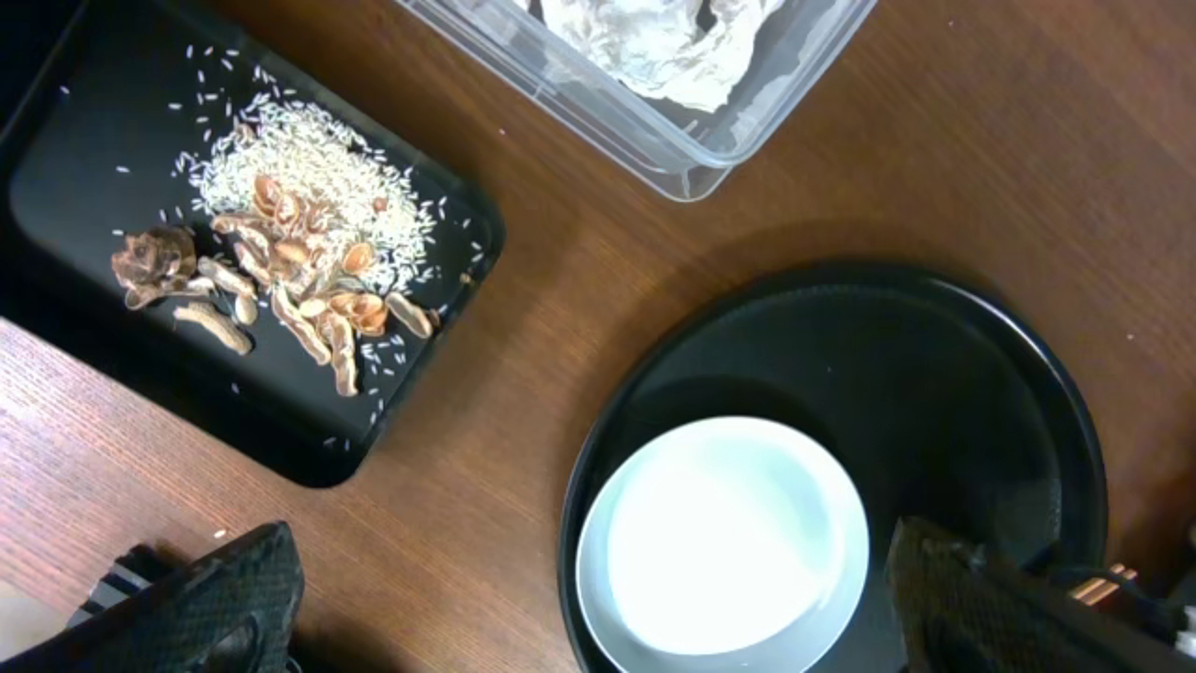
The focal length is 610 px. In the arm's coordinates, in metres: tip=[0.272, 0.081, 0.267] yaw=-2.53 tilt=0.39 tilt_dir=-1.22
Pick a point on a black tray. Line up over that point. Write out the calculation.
Black tray: at (94, 122)
Where the gripper would land: (551, 355)
Offset right in the picture ≈ -0.249 m
Offset up in the picture ≈ 0.129 m
Picture right, in the arm's axes = (cos(yaw), sin(yaw)) = (cos(-2.53), sin(-2.53)) = (-0.819, -0.574)
Picture up, in the arm's axes = (-sin(yaw), cos(yaw)) = (0.574, -0.819)
Move = offset right × picture right + offset up × picture up = -0.249 × (-0.819, -0.574) + 0.129 × (0.574, -0.819) = (0.278, 0.037) m
Target = tip + move = (0.272, 0.081) + (0.278, 0.037) = (0.550, 0.118) m
Length of the move = √(0.278² + 0.037²) = 0.280 m
Lined up already (within 0.02 m)? 0.280 ≥ 0.02, so no
